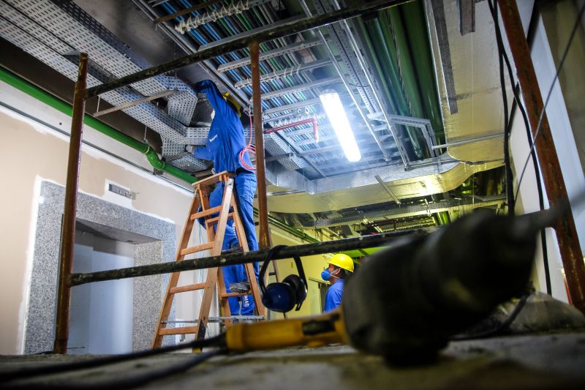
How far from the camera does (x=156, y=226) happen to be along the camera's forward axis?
454 cm

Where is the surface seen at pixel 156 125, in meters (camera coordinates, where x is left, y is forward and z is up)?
(1.52, 4.12, 0.77)

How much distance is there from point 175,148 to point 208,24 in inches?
76.5

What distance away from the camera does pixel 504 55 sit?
1132mm

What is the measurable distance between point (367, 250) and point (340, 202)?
3639 millimetres

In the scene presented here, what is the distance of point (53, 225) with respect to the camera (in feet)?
11.0

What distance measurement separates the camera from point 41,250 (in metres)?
3.21

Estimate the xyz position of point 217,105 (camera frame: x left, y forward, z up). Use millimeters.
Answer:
(791, 3900, 949)

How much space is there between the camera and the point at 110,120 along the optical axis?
421 cm

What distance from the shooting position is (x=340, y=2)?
2.85 meters

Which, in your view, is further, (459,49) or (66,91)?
(66,91)

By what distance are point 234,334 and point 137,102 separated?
11.0 ft

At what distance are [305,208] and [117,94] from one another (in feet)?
13.0

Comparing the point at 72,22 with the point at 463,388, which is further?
the point at 72,22

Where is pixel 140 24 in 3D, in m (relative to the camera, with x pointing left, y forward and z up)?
(1.26, 3.05, 1.40)

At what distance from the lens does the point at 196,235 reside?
5184 mm

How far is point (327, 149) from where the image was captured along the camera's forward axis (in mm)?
5262

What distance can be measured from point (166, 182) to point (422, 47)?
11.4ft

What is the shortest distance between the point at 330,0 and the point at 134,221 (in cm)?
313

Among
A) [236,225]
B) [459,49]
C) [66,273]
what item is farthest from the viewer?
[236,225]

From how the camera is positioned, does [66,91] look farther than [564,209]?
Yes

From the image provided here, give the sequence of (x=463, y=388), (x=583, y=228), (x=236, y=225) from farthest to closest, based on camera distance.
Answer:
(x=236, y=225)
(x=583, y=228)
(x=463, y=388)

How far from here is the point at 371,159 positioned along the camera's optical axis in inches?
228
